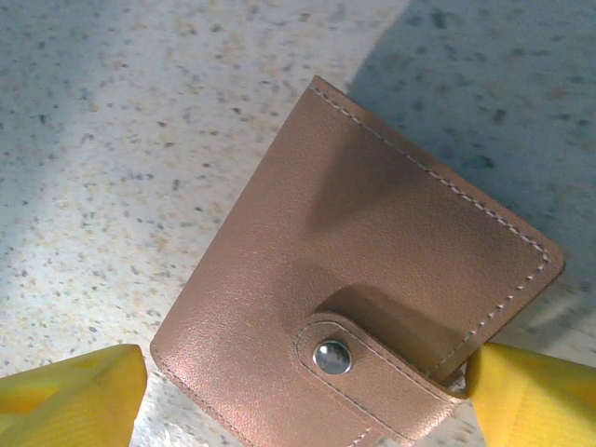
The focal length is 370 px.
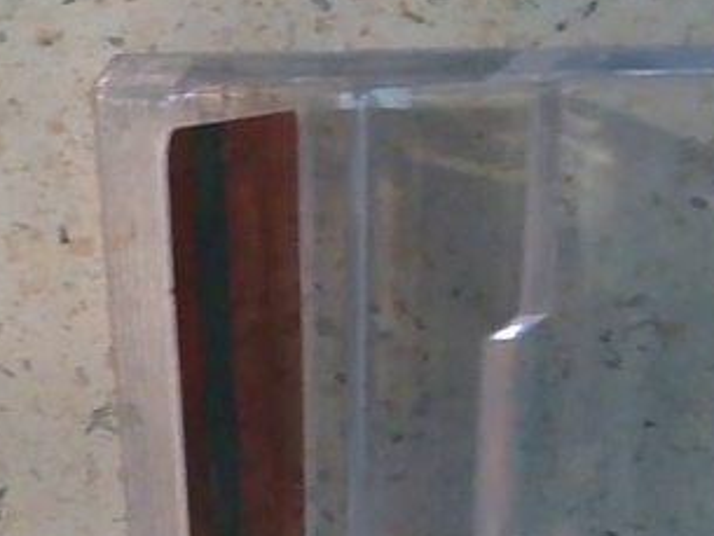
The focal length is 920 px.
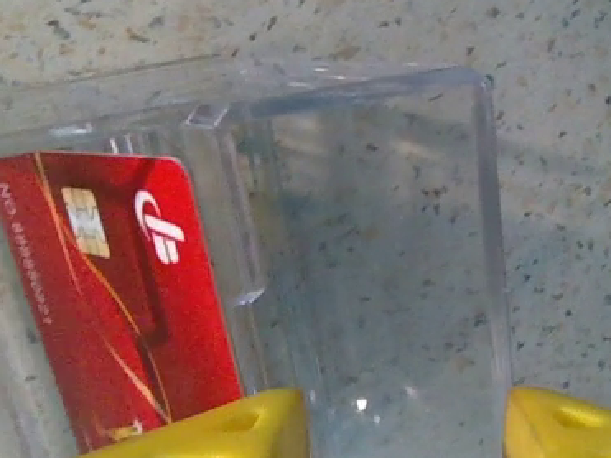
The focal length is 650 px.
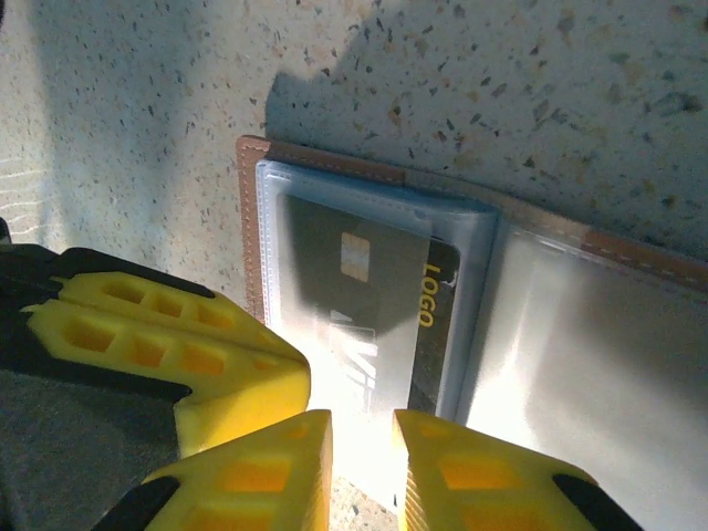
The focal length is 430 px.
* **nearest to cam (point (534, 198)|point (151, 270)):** Point (534, 198)
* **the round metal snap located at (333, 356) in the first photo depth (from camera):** 0.091 m
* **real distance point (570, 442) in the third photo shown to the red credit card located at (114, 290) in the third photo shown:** 0.068 m
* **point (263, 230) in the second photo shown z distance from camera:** 0.137 m
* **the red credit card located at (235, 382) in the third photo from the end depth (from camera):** 0.139 m
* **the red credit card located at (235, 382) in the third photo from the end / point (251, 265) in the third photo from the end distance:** 0.018 m
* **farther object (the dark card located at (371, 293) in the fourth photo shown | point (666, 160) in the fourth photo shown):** The dark card located at (371, 293) in the fourth photo shown
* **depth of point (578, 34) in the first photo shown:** 0.083 m
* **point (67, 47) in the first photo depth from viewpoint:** 0.141 m
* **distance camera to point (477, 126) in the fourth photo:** 0.089 m
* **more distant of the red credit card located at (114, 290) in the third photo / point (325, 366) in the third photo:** Point (325, 366) in the third photo
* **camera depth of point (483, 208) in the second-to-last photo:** 0.152 m
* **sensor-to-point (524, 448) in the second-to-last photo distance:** 0.077 m
